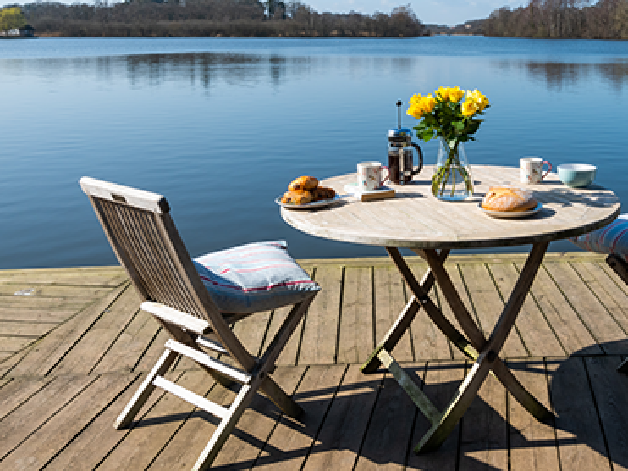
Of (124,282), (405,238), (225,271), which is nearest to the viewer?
(405,238)

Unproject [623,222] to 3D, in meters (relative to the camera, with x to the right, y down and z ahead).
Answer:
(1.25, -0.05, 2.74)

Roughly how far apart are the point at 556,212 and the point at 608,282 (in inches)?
69.4

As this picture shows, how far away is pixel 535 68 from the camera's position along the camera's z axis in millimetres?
27610

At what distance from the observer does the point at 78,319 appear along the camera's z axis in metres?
3.79

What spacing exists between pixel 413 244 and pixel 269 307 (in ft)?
1.89

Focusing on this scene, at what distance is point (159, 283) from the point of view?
2.45 m

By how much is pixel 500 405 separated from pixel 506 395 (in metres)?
0.09

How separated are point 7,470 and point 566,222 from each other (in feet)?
6.31

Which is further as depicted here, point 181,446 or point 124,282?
point 124,282

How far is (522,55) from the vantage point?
3998 centimetres

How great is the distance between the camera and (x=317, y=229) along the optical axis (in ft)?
7.42

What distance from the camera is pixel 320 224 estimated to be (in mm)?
2293

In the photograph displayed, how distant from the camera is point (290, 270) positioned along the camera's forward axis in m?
2.52

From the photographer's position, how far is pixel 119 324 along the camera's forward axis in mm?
3678

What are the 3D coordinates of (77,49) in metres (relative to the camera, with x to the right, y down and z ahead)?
(-15.96, -12.84, 52.42)

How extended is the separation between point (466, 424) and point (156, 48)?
2070 inches

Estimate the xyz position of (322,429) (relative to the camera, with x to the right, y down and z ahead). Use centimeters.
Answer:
(4, 67, 255)

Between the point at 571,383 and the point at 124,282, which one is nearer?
the point at 571,383

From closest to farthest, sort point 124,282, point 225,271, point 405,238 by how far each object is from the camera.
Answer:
point 405,238, point 225,271, point 124,282

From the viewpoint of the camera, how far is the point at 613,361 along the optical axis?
9.39ft

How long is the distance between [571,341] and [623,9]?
75429 millimetres

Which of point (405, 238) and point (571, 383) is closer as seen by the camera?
point (405, 238)
